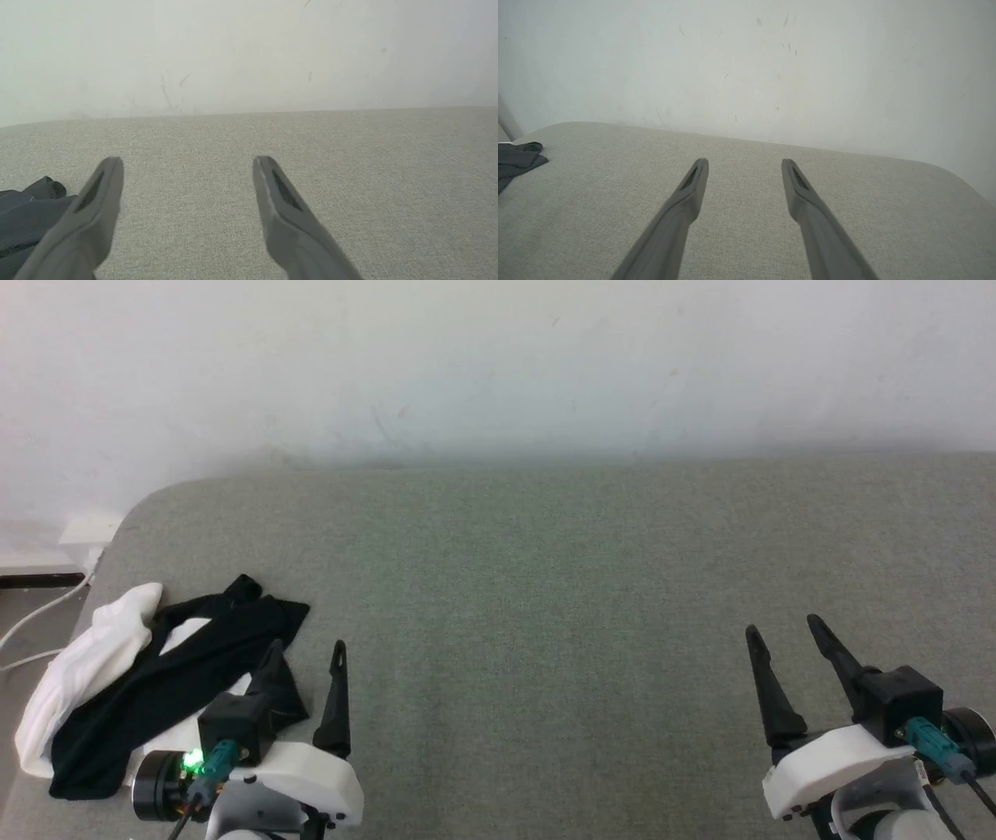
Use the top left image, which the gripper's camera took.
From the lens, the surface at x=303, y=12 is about 21.4 in away.
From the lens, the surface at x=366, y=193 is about 12.9 in away.
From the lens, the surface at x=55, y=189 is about 11.3 in away.
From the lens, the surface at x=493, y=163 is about 15.4 in away.
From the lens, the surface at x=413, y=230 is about 11.6 in away.
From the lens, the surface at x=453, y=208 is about 12.7 in away.
